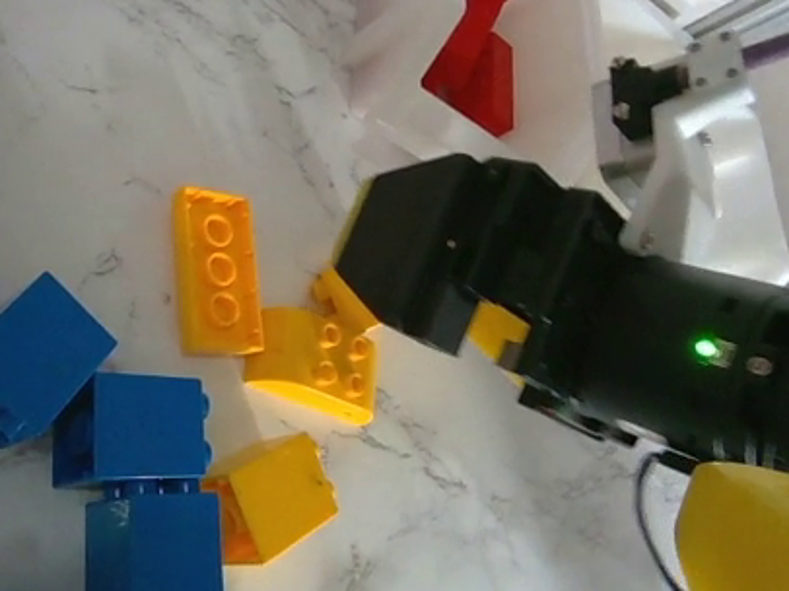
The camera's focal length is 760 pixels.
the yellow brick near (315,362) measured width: 0.036 meters
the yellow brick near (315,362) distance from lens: 0.301 meters
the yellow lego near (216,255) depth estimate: 0.296 meters
